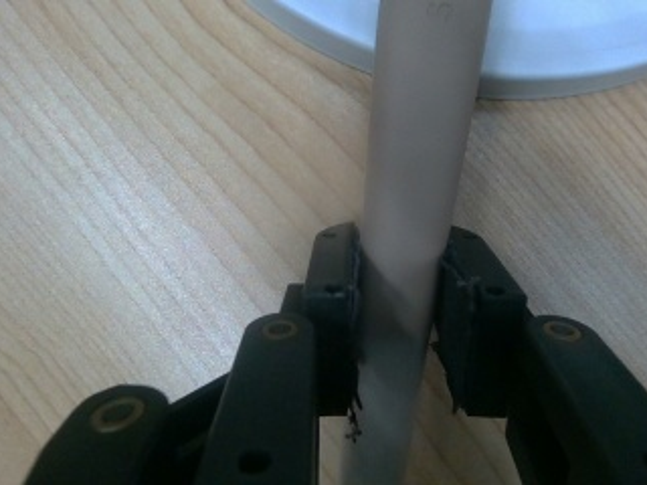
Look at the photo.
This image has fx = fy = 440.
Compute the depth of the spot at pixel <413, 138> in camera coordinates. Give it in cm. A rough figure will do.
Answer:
~7 cm.
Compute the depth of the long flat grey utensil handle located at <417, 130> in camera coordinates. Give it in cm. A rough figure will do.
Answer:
~7 cm.
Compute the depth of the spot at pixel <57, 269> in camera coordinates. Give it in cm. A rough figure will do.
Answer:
~12 cm.
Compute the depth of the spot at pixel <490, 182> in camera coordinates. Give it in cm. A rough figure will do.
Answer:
~11 cm.
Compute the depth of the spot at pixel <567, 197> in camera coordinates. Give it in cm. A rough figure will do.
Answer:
~11 cm.
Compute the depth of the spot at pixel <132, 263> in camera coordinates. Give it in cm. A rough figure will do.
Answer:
~12 cm.
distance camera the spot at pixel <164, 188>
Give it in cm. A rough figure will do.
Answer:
~12 cm.
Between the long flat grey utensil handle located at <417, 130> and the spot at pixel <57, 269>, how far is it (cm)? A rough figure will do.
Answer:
~10 cm.
